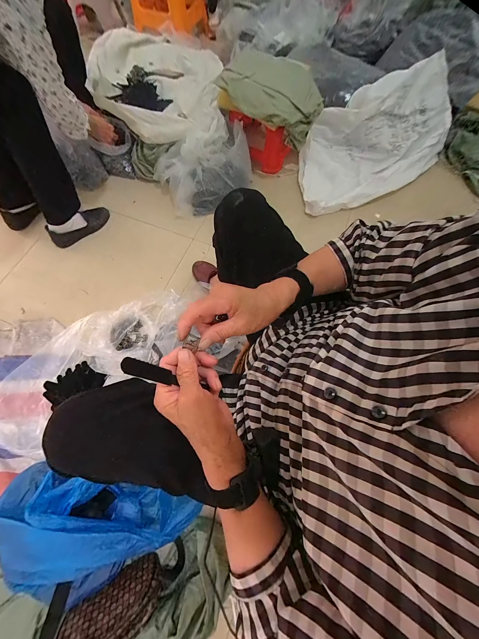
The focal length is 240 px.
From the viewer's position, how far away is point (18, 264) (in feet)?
3.257

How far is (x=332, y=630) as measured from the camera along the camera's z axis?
180 millimetres

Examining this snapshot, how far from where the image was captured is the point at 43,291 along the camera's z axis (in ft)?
3.079

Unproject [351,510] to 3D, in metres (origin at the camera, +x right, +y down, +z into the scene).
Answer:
(0.093, 0.158, 0.196)

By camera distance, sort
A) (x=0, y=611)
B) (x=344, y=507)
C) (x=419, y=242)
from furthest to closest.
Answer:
(x=0, y=611) → (x=419, y=242) → (x=344, y=507)

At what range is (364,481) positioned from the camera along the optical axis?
7.33 inches

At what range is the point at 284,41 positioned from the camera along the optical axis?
4.210 ft

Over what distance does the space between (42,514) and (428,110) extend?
2053 mm

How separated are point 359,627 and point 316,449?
0.106 m

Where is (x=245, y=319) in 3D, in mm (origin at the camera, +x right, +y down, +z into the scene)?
(7, 0, 278)

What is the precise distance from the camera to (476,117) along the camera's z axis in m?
1.128

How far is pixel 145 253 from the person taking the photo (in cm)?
103.9

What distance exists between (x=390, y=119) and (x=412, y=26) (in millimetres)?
368

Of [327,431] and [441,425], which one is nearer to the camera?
[441,425]

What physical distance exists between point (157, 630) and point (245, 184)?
1.453m

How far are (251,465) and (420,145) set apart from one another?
159.3 cm

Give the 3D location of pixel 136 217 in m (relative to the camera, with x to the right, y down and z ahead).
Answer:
(-0.479, -0.477, 1.100)

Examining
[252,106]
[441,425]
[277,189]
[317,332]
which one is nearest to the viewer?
[441,425]

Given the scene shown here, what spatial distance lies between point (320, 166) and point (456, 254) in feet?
3.837

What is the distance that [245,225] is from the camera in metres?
0.527

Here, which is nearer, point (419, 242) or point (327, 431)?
point (327, 431)

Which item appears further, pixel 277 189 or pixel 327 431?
pixel 277 189

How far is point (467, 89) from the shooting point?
1.155 meters
